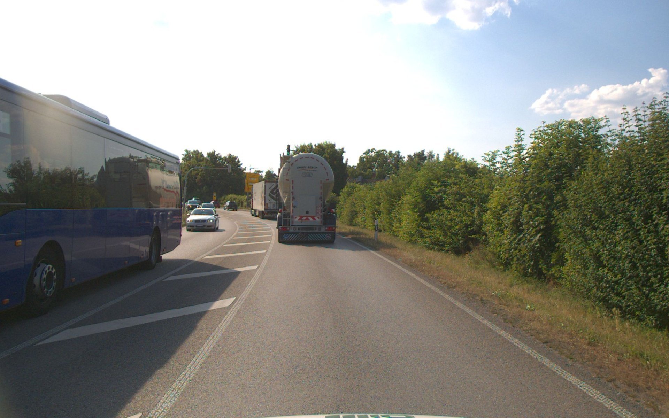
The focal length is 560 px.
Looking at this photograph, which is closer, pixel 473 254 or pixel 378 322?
pixel 378 322

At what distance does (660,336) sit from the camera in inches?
275

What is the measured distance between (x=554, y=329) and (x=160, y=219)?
10.1 metres

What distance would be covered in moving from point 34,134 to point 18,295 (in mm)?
1950

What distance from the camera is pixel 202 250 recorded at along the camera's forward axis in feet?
65.6

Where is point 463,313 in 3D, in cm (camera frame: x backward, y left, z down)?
(-836, -184, 152)

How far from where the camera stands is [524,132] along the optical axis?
1400 cm

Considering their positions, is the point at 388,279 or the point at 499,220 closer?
the point at 388,279

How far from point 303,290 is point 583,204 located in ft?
17.1

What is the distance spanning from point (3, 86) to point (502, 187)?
13.2m

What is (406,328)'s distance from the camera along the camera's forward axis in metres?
7.19

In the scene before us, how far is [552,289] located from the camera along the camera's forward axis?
11620 mm

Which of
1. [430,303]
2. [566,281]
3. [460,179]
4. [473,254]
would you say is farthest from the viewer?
[460,179]

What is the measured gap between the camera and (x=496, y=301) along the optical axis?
30.4ft

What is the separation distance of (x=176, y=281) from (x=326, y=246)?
1111 centimetres

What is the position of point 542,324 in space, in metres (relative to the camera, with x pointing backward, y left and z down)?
(-7.42, -2.67, 1.49)

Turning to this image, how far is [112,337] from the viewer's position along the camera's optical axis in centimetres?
663

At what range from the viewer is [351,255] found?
18258mm

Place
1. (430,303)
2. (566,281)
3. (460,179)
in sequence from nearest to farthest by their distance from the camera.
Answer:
(430,303)
(566,281)
(460,179)

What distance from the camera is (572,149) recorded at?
1207 cm

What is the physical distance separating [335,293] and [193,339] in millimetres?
3975

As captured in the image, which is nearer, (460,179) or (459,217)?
(459,217)

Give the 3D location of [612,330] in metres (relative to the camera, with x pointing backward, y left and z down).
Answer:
(-6.75, -3.27, 1.43)
